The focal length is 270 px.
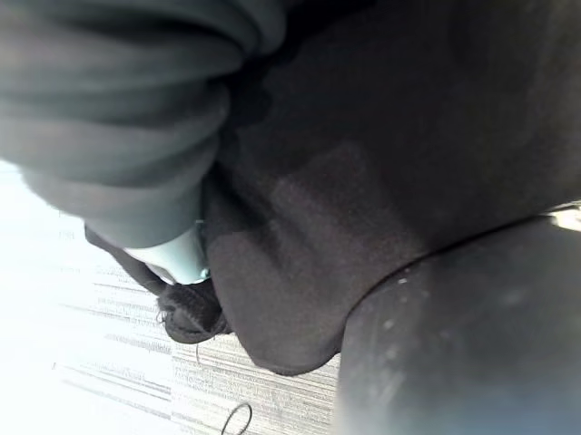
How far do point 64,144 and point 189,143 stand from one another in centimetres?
2.7

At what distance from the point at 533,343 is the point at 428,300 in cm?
3.6

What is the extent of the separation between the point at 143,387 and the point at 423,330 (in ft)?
3.199

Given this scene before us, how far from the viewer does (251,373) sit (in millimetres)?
726

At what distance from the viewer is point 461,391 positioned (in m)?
0.087

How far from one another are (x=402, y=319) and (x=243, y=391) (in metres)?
0.747

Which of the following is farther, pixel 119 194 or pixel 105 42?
pixel 119 194

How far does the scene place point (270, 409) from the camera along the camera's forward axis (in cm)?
70.8

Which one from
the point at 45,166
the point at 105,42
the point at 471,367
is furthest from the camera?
the point at 471,367

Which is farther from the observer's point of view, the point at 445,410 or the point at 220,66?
the point at 445,410

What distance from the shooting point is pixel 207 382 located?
766mm

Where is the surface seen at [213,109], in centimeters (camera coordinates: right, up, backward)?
(-1.9, 3.2, -7.4)

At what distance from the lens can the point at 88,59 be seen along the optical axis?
48 millimetres

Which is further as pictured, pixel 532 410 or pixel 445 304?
pixel 445 304

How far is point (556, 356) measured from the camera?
0.260 feet

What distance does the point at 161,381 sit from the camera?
81.4 centimetres

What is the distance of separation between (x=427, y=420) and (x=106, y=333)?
1.039m

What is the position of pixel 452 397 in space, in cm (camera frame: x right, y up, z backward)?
(5.4, -5.4, -8.7)

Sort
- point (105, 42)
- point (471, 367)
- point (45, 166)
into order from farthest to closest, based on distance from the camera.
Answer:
1. point (471, 367)
2. point (45, 166)
3. point (105, 42)

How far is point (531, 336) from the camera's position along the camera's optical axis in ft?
0.284

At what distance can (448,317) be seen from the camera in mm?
108

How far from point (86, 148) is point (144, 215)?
0.090 ft

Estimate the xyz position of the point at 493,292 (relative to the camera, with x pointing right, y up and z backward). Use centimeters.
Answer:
(8.1, -2.5, -10.5)
